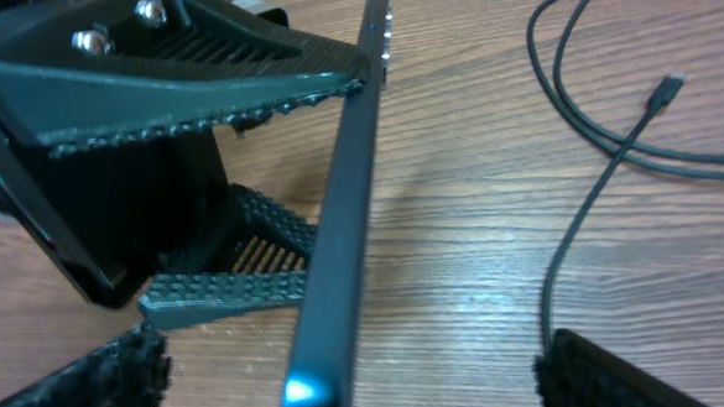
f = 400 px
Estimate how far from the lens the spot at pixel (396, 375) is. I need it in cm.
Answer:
Around 24.0 cm
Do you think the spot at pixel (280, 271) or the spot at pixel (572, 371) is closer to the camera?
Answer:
The spot at pixel (572, 371)
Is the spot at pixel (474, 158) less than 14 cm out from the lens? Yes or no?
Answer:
No
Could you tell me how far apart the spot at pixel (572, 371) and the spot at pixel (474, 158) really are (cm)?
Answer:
Around 21.3 cm
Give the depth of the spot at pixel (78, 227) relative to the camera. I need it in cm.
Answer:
Around 11.4 cm
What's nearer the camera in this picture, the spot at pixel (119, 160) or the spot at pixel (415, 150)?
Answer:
The spot at pixel (119, 160)
